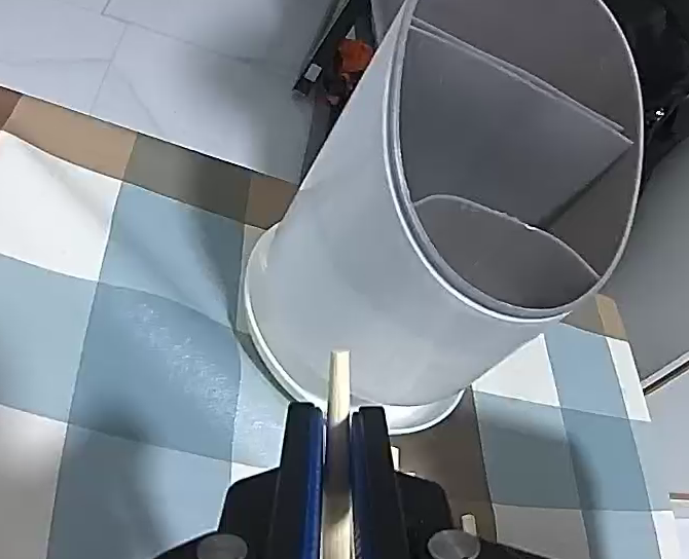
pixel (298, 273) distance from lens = 23.1 centimetres.
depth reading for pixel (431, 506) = 9.0 centimetres.
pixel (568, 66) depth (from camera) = 23.2 centimetres.
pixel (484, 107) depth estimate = 21.1 centimetres.
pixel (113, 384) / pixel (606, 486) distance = 26.5 centimetres.
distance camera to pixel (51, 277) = 23.2 centimetres.
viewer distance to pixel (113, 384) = 22.3 centimetres.
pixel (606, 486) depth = 32.2 centimetres.
